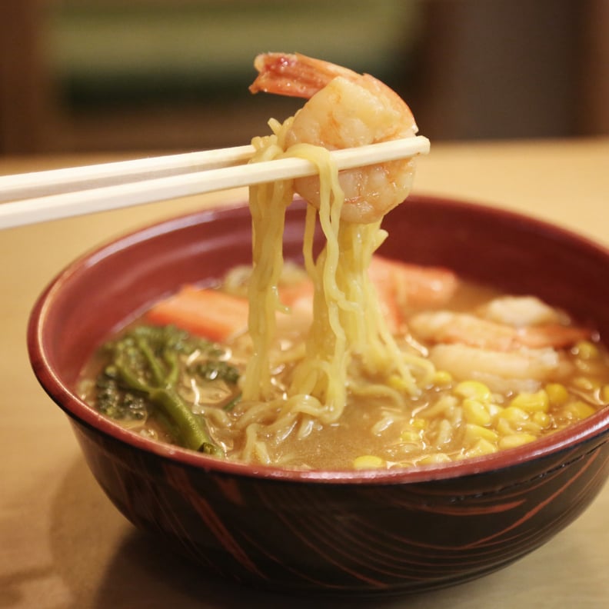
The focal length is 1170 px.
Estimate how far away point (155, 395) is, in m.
0.375
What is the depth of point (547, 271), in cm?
44.2
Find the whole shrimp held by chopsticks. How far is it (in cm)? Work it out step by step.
Location: (344, 127)
Endpoints: (281, 53), (401, 202)
Size in the image = √((401 − 281)² + (202 − 53)²) = 191 px
Real size ≈ 5.6 cm
Distance from the camera = focal length × real size / size in the image = 1170 × 5.6 / 191 = 34.3 cm
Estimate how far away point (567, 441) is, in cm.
30.2
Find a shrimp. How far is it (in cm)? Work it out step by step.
Location: (491, 332)
Endpoints: (408, 324), (588, 337)
Size in the image = √((588 − 408)² + (337 − 324)²) = 180 px
Real size ≈ 6.5 cm
Distance from the camera = focal length × real size / size in the image = 1170 × 6.5 / 180 = 42.2 cm
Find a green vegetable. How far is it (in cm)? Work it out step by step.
Location: (158, 379)
Endpoints: (104, 350), (221, 451)
Size in the image = √((221 − 104)² + (451 − 350)²) = 155 px
Real size ≈ 5.3 cm
Distance from the camera = focal length × real size / size in the image = 1170 × 5.3 / 155 = 40.0 cm
